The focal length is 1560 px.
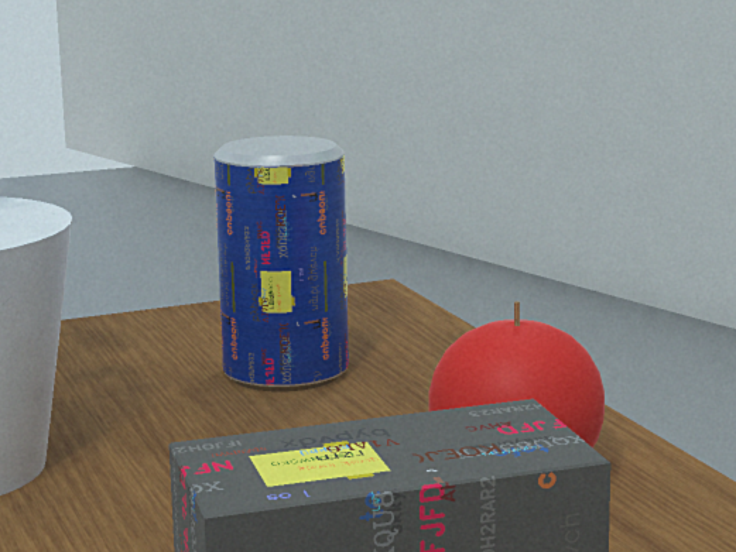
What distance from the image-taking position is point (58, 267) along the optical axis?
2.195 ft

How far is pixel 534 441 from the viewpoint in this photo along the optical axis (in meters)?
0.507

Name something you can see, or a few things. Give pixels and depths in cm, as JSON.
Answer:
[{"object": "can", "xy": [283, 261], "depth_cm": 77.6}]

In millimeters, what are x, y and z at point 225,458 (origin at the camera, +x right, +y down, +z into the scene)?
(-45, 58, 498)

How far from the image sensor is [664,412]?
2.881 metres

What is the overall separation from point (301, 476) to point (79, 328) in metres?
0.457

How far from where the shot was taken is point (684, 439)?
2.747 m

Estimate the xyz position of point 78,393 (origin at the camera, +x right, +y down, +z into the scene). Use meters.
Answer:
(-0.147, 0.060, 0.802)

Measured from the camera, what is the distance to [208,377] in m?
0.822

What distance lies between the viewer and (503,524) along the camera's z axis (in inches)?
19.03

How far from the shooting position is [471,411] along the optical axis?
535 millimetres

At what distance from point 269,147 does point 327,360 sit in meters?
0.112

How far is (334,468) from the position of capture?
48.8 cm
